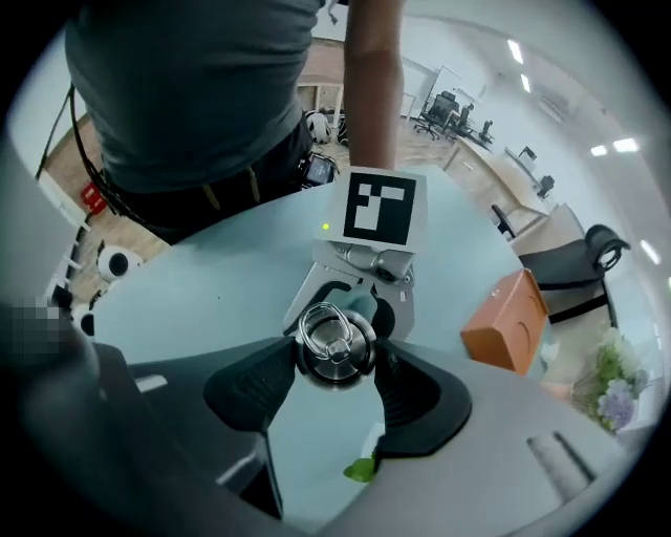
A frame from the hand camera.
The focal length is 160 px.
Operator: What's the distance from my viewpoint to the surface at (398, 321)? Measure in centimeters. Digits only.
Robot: 14.4
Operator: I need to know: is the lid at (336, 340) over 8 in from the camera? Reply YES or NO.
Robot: NO
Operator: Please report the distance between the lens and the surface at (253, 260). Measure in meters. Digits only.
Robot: 0.248
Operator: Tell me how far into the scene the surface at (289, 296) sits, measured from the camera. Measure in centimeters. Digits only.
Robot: 23.3
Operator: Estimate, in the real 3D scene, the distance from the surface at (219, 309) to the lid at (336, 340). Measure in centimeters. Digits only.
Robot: 22.3
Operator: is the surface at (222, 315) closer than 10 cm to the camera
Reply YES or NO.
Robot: NO
